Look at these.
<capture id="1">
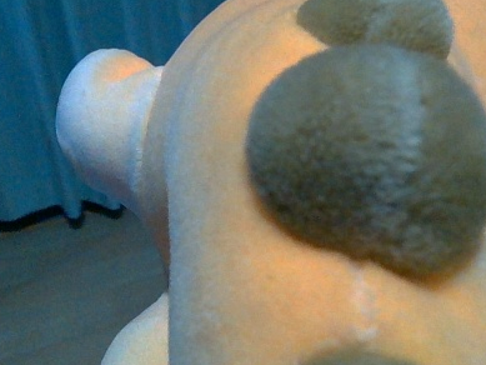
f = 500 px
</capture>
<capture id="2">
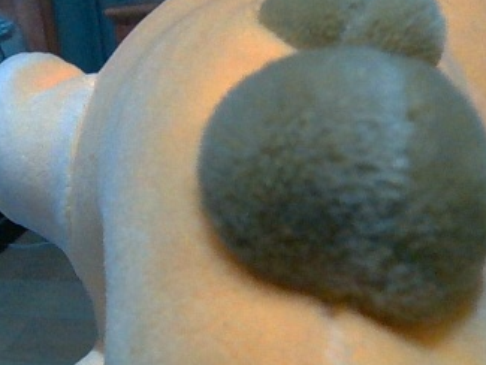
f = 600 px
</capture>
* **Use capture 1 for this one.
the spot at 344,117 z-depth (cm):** 7.6
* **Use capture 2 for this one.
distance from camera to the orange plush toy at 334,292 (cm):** 7.0
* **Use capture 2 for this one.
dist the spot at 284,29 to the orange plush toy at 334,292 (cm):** 3.5
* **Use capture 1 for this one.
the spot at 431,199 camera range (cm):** 7.7
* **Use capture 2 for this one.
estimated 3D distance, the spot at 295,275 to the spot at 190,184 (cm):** 1.8
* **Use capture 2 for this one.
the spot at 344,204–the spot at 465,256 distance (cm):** 1.8
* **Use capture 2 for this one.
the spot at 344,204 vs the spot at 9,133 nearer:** spot at 344,204
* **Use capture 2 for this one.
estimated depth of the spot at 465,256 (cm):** 7.3
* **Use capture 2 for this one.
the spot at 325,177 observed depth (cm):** 6.7
